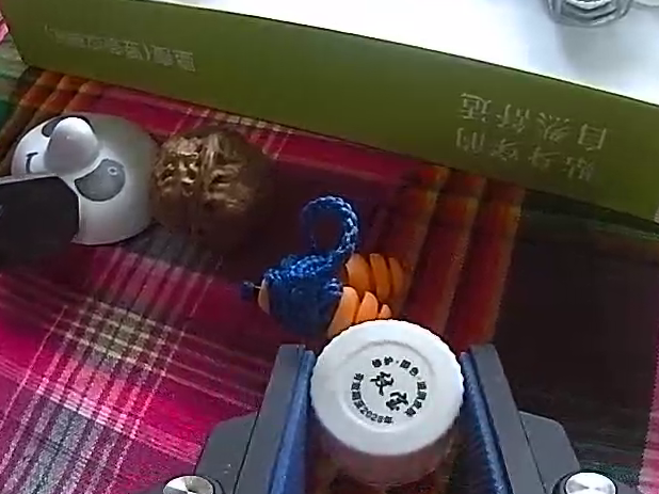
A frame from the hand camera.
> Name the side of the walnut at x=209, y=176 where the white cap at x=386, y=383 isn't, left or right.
Left
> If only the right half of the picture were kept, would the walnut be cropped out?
Yes
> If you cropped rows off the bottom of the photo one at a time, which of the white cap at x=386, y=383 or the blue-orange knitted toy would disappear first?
The white cap
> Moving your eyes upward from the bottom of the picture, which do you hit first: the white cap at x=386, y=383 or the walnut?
The white cap
